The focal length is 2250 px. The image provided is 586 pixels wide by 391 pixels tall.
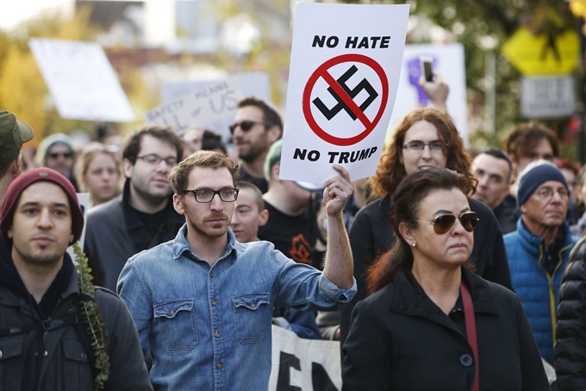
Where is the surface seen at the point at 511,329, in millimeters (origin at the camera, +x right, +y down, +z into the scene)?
(898, 549, 9242)

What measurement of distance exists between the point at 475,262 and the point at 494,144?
2944 centimetres

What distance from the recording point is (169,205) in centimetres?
1466

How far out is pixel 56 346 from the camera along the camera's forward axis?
26.0 ft

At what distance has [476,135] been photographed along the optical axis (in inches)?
1703

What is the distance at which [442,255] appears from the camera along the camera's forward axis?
30.9ft

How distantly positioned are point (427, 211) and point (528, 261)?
15.3 feet

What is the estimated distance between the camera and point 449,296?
9.41 meters

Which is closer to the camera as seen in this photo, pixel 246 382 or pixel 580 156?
pixel 246 382

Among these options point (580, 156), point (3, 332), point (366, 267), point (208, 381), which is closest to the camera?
point (3, 332)

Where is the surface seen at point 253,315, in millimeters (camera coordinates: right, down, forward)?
(-172, 527, 9891)

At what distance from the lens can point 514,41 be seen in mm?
36625

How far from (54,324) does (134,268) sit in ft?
6.77

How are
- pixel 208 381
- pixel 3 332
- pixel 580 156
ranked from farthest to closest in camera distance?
pixel 580 156 → pixel 208 381 → pixel 3 332

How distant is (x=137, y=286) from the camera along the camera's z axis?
989 centimetres

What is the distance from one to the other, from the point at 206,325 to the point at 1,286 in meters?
1.89

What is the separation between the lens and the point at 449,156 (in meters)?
12.3

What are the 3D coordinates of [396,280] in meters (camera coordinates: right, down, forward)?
(0.44, 0.36, 9.49)

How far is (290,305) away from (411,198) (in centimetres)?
75

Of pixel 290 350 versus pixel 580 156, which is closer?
pixel 290 350

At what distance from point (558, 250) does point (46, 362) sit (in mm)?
7024

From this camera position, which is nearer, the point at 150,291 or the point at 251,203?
the point at 150,291

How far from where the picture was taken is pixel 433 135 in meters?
12.2
